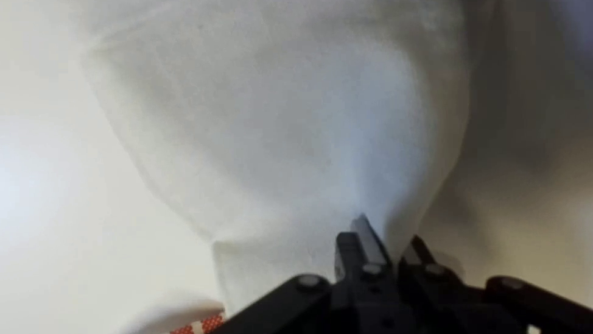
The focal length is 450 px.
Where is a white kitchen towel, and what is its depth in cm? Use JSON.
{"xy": [282, 88], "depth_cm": 17.7}
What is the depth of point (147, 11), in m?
0.170
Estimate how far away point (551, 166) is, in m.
0.176
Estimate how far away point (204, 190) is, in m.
0.198
